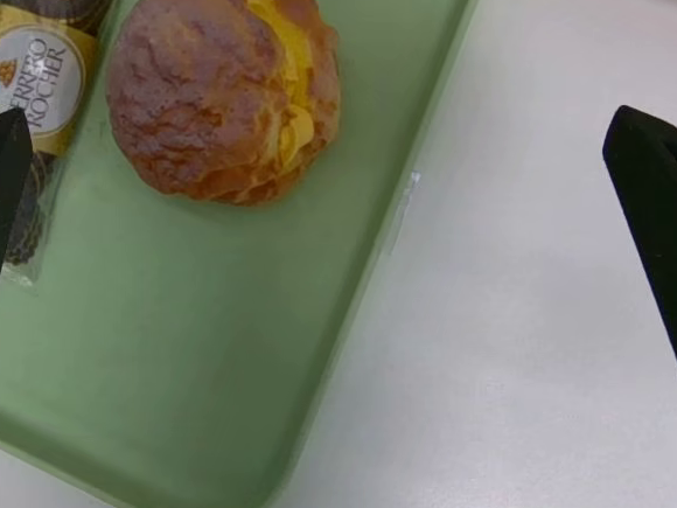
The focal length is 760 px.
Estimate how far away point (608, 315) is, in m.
0.25
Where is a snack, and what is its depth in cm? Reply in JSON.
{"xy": [225, 91], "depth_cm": 21.5}
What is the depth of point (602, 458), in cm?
24.2
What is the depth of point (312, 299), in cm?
26.0
